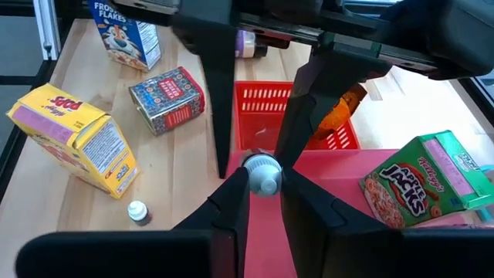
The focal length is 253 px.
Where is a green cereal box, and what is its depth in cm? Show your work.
Pixel: (417, 186)
Opposite edges: (365, 195), (476, 164)
Size in the image = √((476 − 365)² + (195 − 164)²) = 115 px
Real size ≈ 12.6 cm
Depth = focal length × real size ÷ size in the image = 253 × 12.6 ÷ 115 = 27.7 cm
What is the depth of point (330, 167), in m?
0.322
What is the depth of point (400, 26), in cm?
12.2
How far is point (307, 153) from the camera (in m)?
0.287
